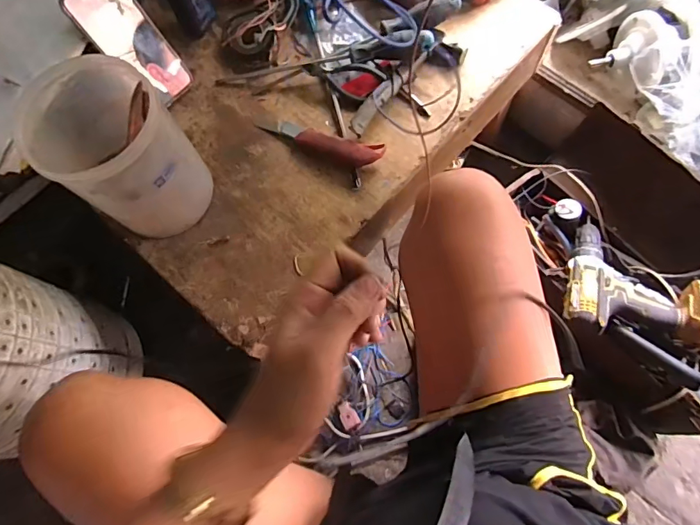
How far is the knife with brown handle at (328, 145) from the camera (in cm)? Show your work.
Endpoints: (257, 127), (383, 156)
Physical size ≈ 17.1 cm
Size in pixels = √((383 − 257)² + (156 − 127)²) = 129 px
Focal length ≈ 450 px
Distance = focal length × physical size ÷ size in pixels = 450 × 17.1 ÷ 129 = 59.7 cm
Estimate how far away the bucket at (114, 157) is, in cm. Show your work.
Endpoints: (26, 87), (211, 201)
Physical size ≈ 24.9 cm
Size in pixels = √((211 − 26)² + (201 − 87)²) = 217 px
Distance = focal length × physical size ÷ size in pixels = 450 × 24.9 ÷ 217 = 51.6 cm
